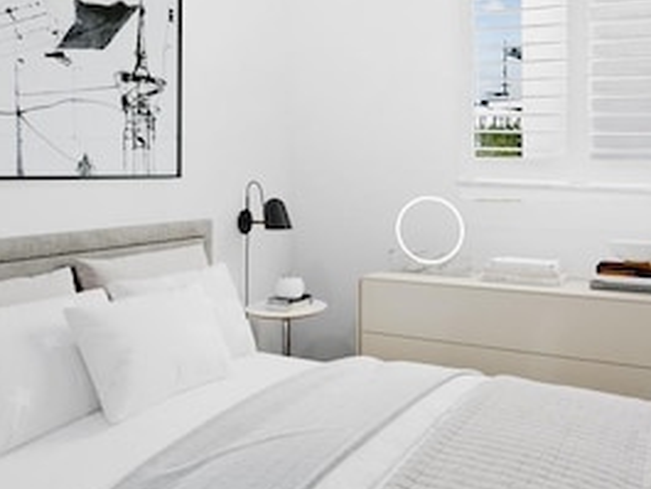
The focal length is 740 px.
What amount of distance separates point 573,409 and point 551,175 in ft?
5.37

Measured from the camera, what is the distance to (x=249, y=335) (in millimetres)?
2840

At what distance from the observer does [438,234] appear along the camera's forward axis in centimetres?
372

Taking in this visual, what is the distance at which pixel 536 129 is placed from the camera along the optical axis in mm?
3415

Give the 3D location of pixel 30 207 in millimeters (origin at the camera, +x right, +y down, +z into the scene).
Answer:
(-1015, -142, 2615)

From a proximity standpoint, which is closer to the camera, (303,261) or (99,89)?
(99,89)

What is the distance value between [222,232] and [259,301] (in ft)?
1.51

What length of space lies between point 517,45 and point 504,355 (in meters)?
1.45

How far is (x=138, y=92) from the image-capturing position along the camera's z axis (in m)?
2.99

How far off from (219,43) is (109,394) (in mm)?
1894

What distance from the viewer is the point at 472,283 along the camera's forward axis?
3.21 m

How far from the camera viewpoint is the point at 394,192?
3779 mm

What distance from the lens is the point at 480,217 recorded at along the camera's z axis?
359cm

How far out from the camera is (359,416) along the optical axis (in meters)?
1.99

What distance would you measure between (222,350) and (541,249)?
168 cm

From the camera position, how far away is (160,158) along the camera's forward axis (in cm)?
314

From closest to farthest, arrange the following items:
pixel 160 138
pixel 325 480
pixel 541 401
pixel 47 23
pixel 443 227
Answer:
pixel 325 480
pixel 541 401
pixel 47 23
pixel 160 138
pixel 443 227

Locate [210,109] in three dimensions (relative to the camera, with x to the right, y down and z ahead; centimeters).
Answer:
(-54, -65, 343)

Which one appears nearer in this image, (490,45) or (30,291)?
(30,291)

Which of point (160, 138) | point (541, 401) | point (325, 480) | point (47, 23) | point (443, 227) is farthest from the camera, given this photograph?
point (443, 227)

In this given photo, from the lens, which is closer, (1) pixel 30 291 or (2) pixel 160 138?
(1) pixel 30 291

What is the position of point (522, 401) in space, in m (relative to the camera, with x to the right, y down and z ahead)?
(0.54, 0.42, 2.07)

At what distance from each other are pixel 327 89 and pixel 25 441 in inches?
95.1
